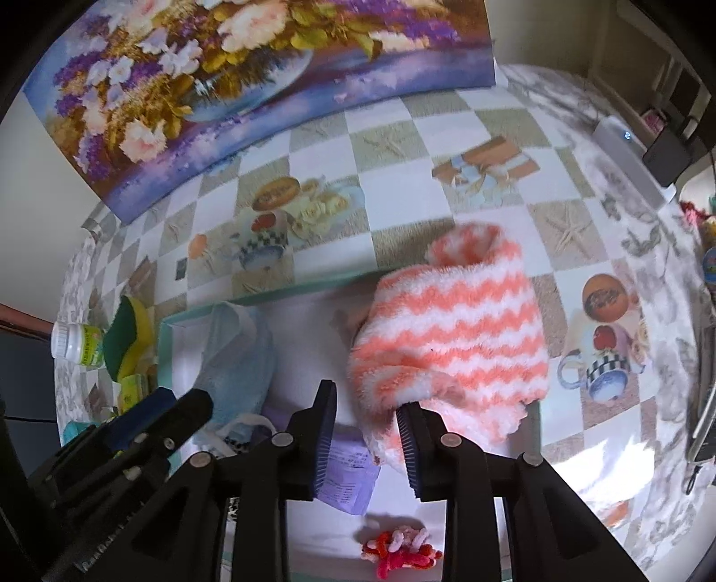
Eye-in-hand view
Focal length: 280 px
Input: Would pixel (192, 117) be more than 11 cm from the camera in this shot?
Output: yes
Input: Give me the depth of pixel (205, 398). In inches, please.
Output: Roughly 4.7 in.
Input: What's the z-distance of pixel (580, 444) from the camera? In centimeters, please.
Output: Roughly 14.0 cm from the viewpoint.
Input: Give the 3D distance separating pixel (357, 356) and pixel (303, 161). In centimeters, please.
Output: About 22.1 cm, straight-line.
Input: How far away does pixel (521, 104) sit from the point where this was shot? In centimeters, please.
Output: That's 20.1 cm.
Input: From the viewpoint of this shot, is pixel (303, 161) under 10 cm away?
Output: no
